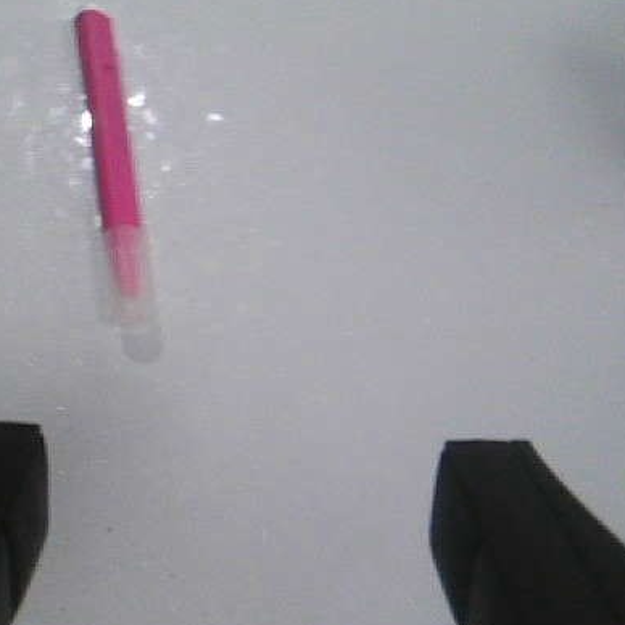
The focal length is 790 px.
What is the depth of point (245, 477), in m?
0.285
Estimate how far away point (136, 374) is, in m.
0.295
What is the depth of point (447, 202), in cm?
31.7
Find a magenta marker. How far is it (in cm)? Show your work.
Location: (97, 50)
Edge pixels: (92, 9), (135, 320)
Size in pixels = √((135 - 92)² + (320 - 9)²) = 314 px
Actual size ≈ 12.8 cm
Depth = focal length × actual size / size in pixels = 790 × 12.8 / 314 = 32.2 cm
